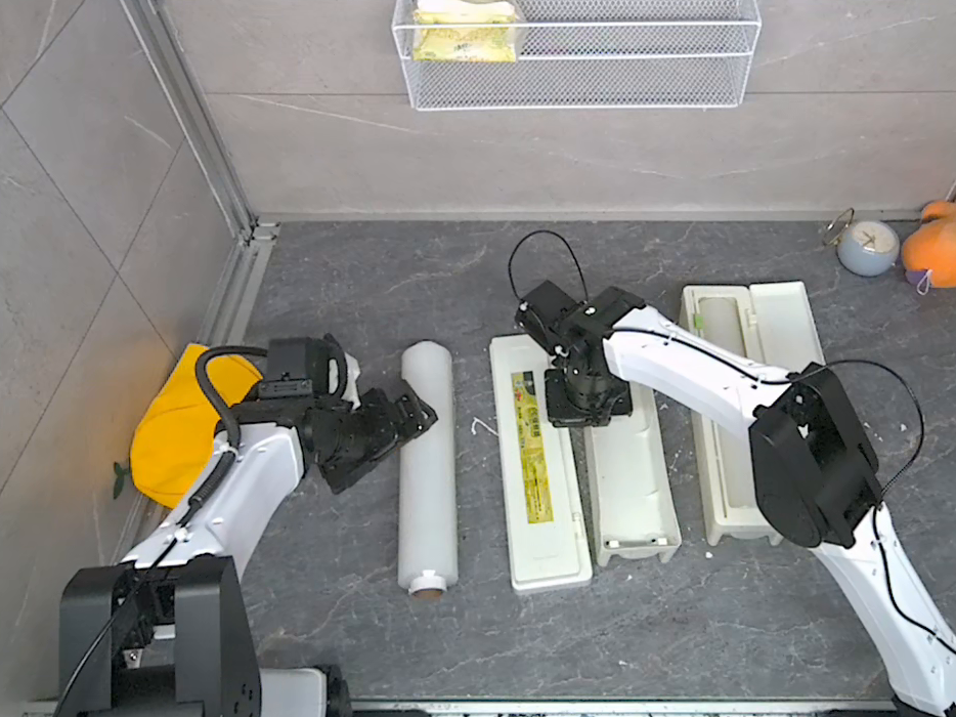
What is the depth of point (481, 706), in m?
0.79
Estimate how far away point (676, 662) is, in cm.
80.9
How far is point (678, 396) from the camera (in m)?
0.68
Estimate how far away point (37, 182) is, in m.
0.79
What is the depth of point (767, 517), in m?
0.63
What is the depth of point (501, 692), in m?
0.79
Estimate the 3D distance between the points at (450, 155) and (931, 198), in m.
0.80
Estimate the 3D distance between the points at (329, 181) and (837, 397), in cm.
88.8
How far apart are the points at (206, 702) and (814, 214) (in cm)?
107.2
